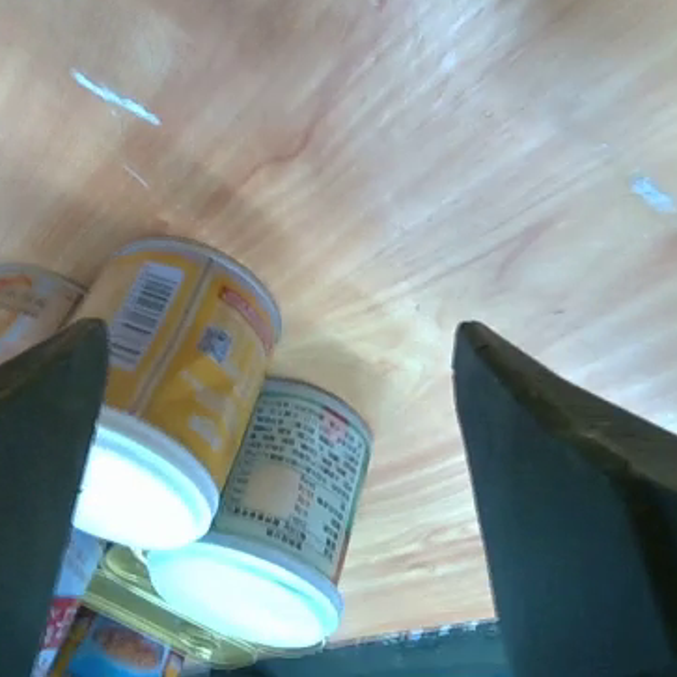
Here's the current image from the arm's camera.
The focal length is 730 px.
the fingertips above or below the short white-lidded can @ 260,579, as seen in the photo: above
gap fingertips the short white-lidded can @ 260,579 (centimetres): 11.5
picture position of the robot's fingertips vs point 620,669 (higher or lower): higher
